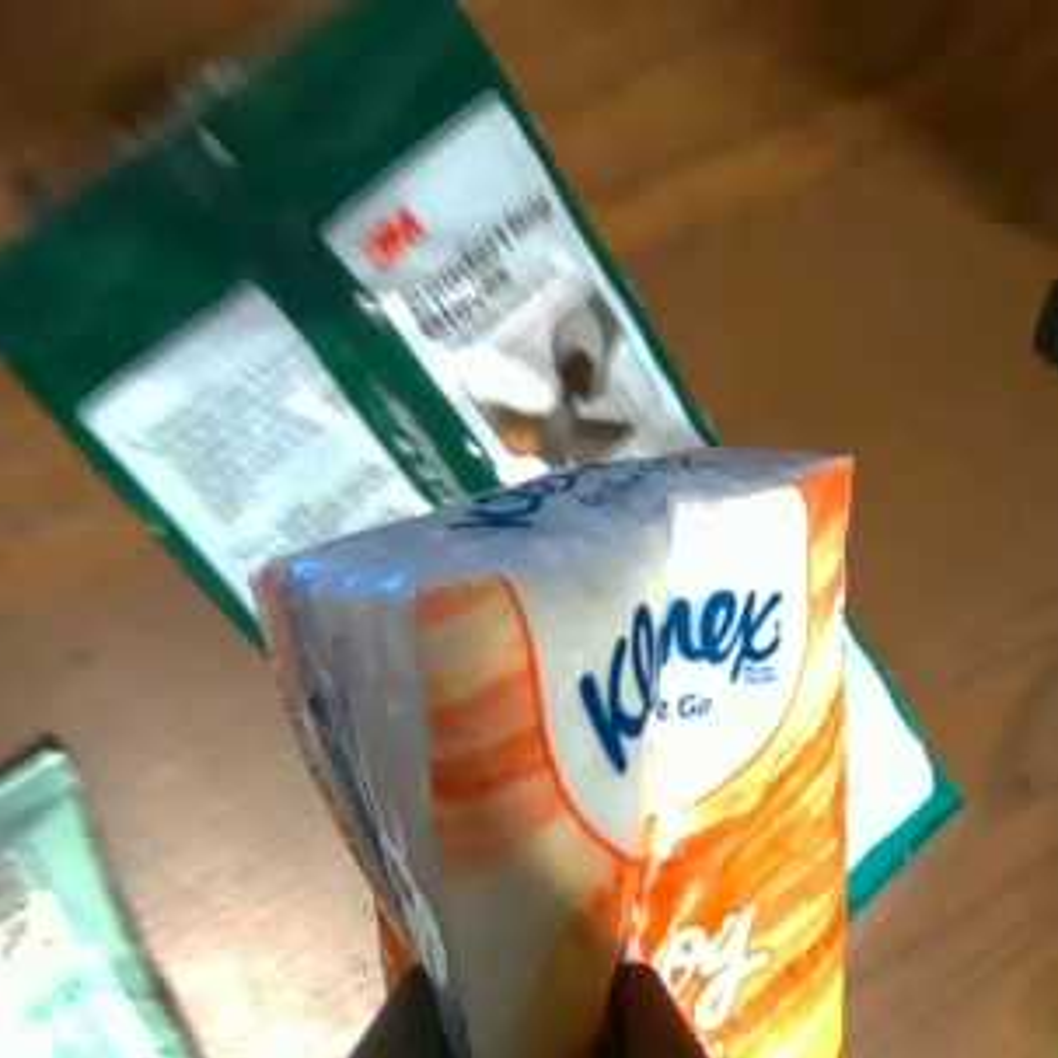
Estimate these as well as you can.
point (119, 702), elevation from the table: 0 millimetres
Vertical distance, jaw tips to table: 204 millimetres
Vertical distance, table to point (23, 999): 21 millimetres
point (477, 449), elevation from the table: 17 millimetres
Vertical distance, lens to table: 286 millimetres
